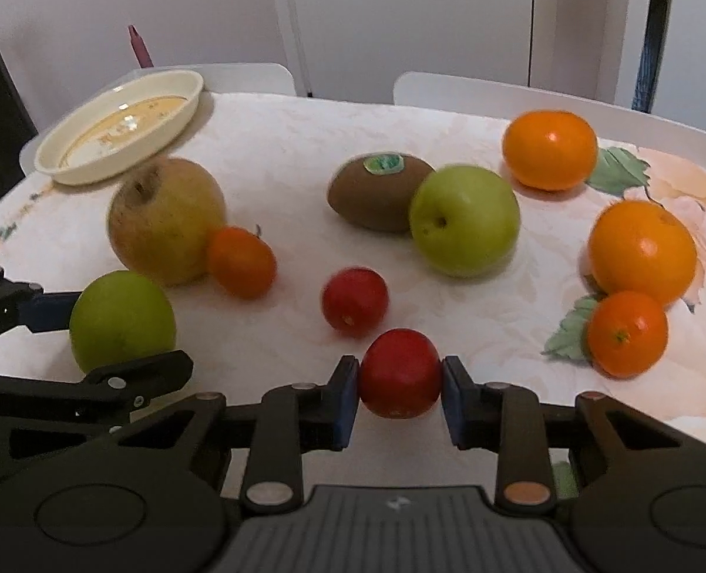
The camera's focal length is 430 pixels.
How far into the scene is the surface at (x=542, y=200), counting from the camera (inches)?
About 9.9 in
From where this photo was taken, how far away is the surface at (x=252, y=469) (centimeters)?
About 6.7 cm
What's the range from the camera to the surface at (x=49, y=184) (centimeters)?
About 38.1 cm
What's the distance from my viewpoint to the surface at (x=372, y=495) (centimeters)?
About 5.9 cm
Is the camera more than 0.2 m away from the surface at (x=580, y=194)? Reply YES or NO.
YES
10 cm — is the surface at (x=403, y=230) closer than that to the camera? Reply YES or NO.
NO
